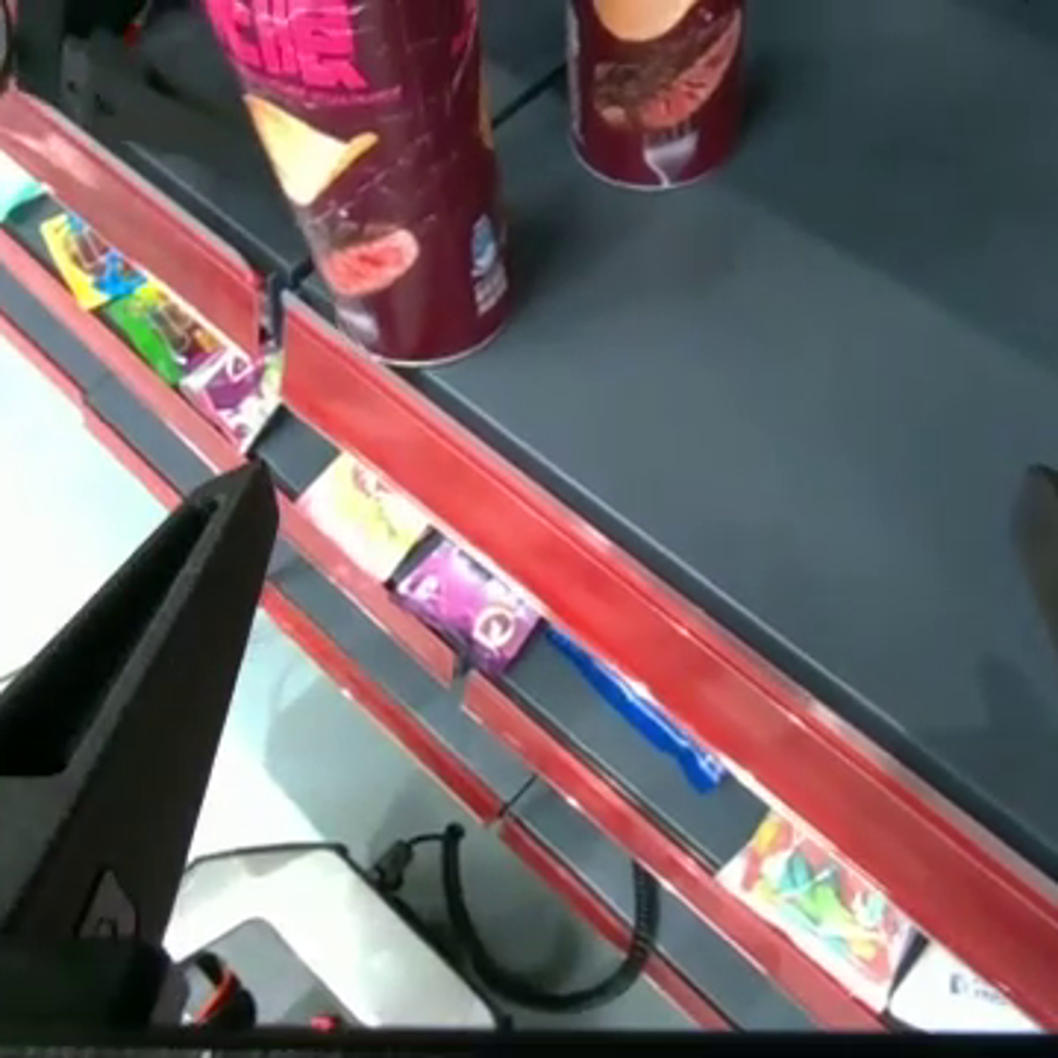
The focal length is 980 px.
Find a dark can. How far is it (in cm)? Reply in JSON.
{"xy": [659, 48], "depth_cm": 31.3}
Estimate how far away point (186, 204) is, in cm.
39.3
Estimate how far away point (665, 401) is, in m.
0.323
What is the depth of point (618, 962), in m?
1.049
